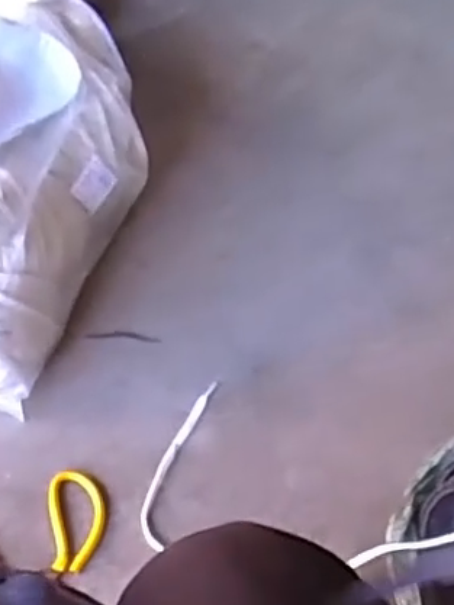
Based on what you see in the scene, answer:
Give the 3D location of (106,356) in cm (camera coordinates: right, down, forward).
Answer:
(-13.3, 6.0, 92.4)

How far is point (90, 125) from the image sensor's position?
91.2cm

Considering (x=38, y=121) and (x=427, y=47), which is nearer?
(x=38, y=121)

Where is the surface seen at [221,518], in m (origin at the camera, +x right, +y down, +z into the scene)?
(-0.006, 0.214, 0.819)

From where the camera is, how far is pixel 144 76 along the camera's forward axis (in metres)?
1.173

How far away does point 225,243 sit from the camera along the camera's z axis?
98.4 centimetres

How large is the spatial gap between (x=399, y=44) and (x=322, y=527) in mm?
818

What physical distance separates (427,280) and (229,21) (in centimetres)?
57.9

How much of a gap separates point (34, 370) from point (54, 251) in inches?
4.90

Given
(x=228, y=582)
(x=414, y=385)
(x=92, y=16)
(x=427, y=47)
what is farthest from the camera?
(x=427, y=47)

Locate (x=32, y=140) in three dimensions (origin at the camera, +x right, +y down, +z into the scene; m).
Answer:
(-0.198, -0.165, 0.864)

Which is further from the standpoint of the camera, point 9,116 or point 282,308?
point 282,308

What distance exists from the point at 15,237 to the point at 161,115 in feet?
1.195

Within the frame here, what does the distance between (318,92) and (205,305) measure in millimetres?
404

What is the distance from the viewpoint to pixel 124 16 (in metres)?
1.307

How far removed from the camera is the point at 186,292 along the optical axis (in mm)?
963

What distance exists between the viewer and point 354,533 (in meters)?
0.812

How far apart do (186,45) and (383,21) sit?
320 millimetres

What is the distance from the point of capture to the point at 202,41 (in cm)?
126.4

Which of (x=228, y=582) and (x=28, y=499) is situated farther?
(x=28, y=499)

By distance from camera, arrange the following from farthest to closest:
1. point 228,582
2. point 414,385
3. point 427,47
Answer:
point 427,47 > point 414,385 > point 228,582

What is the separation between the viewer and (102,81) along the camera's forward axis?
943 millimetres

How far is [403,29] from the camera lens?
4.353 feet
